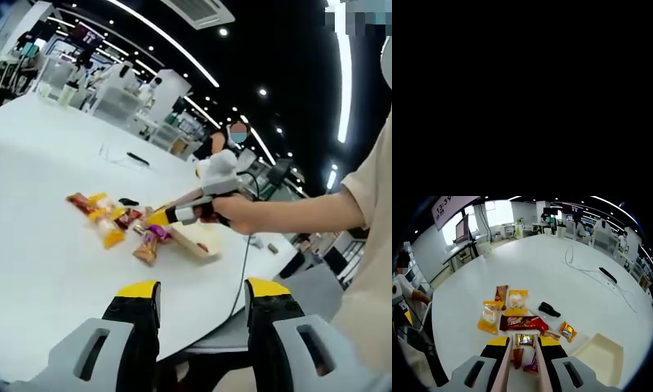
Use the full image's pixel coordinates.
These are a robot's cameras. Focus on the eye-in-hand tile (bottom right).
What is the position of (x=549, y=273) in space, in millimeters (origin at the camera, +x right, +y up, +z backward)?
(86, 78, -273)

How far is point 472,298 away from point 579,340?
0.301m

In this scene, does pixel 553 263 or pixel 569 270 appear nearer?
pixel 569 270

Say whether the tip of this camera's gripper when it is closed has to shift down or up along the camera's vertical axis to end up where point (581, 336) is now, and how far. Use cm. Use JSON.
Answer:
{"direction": "down", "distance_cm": 2.8}

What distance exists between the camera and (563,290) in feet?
0.725

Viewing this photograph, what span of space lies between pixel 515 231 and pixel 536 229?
0.934 m

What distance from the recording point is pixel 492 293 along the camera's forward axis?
237mm

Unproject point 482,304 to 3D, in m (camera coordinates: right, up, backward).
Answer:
(-0.114, -0.019, -0.216)

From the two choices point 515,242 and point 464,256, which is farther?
point 464,256

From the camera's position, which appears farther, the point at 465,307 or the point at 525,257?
the point at 525,257

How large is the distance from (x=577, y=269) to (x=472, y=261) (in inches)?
21.94

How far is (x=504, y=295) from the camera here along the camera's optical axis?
213 mm

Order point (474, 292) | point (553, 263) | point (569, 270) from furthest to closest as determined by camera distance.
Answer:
point (553, 263)
point (569, 270)
point (474, 292)

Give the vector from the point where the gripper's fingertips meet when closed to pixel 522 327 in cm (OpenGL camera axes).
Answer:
(-1.5, -0.2, -3.2)

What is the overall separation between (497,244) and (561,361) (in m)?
4.118

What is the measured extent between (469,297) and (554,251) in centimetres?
45.0

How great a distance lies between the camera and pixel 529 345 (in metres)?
0.144

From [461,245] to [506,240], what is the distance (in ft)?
12.452

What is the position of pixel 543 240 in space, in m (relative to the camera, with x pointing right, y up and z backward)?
(0.155, 0.456, -0.567)

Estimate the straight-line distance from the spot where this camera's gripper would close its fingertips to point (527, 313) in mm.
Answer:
56

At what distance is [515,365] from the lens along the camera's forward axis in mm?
109

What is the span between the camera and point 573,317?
0.171m

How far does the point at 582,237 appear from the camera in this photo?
1.256 meters

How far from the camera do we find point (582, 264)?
0.309m

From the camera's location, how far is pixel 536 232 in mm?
2902

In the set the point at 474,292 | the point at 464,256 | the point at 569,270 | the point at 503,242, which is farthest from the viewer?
the point at 503,242

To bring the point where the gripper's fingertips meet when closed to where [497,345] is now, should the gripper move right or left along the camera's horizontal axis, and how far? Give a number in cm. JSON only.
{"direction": "left", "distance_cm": 3.7}
